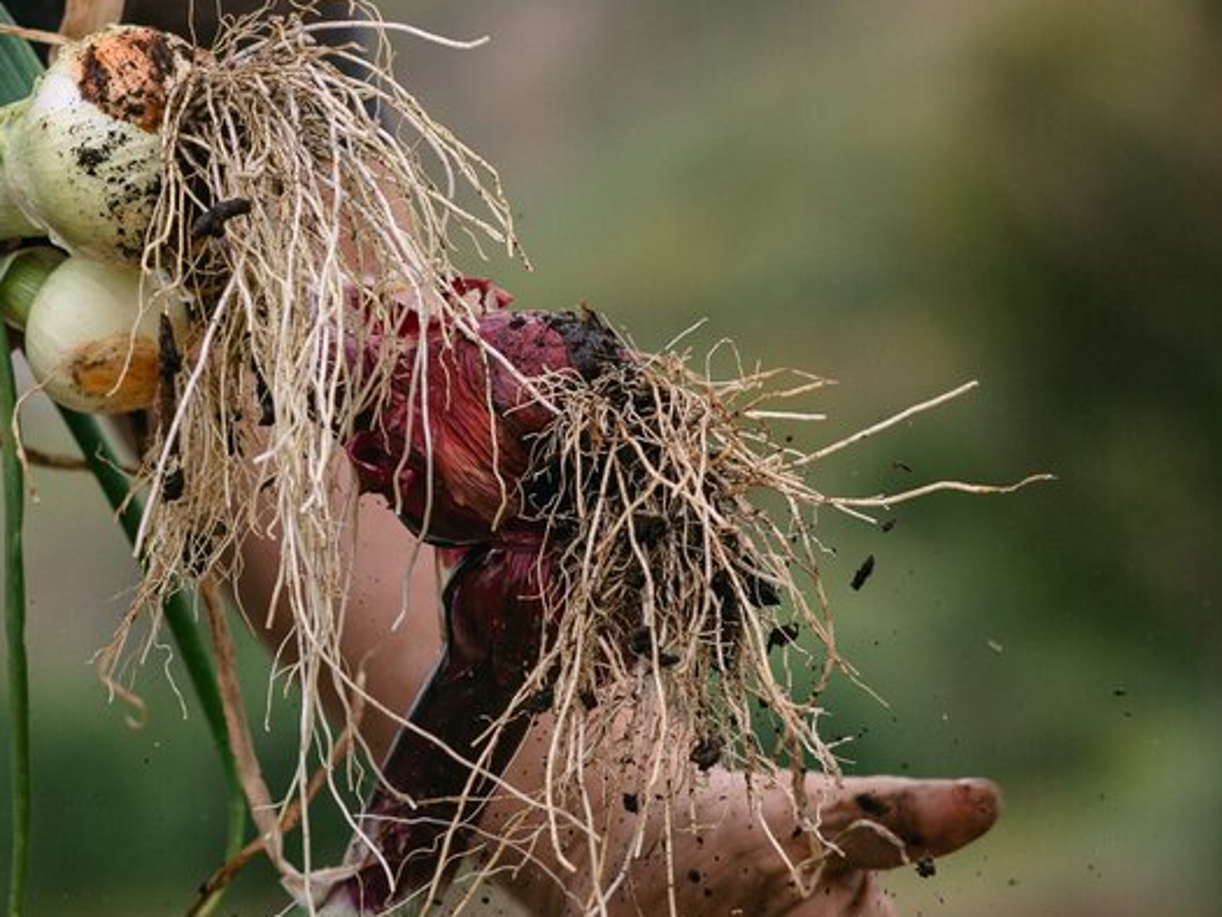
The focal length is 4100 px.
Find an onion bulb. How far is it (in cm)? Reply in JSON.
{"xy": [96, 140], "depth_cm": 100.4}
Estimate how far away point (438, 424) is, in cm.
102.1
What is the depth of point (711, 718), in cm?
104.4
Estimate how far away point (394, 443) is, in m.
1.02
